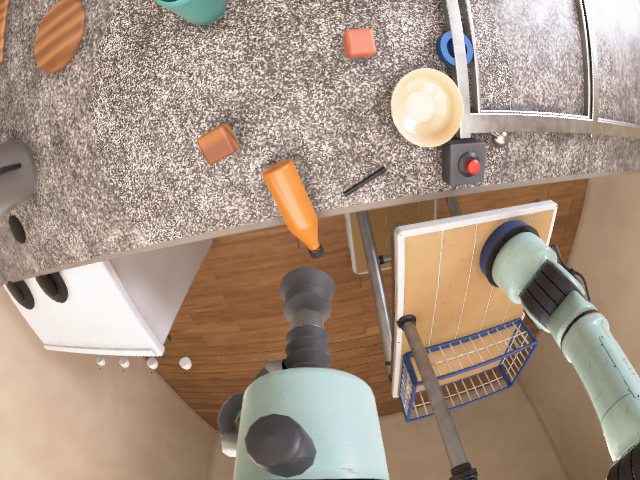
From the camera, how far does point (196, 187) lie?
0.53 m

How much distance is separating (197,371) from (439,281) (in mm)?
2484

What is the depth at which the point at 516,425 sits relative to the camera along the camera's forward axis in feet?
7.40

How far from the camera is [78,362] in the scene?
1.34 m

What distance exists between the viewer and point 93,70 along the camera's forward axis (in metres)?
0.37

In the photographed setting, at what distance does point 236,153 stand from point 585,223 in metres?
2.76

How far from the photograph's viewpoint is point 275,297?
1.84m

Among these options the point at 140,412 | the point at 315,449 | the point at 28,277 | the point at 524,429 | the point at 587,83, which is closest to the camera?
the point at 315,449

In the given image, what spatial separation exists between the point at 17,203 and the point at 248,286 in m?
1.47

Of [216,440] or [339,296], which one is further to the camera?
[216,440]

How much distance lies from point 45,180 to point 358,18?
0.85 m

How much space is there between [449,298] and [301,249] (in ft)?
3.69

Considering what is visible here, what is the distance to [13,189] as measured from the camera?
0.38m

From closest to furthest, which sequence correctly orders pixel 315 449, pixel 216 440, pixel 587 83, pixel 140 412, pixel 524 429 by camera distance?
pixel 315 449 < pixel 587 83 < pixel 140 412 < pixel 524 429 < pixel 216 440

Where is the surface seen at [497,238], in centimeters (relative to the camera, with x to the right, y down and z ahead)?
(39.4, -0.3, 52.8)

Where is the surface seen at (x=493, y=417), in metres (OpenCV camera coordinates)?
(2.166, 2.216, 2.475)

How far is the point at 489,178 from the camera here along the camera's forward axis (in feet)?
1.84

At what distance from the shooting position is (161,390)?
224.7 cm

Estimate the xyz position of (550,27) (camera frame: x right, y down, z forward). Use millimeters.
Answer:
(569, -524, 362)

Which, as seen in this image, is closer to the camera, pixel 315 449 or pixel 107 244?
pixel 315 449

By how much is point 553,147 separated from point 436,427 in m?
3.38

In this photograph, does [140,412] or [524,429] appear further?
[524,429]

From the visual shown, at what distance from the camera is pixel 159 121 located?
457 mm
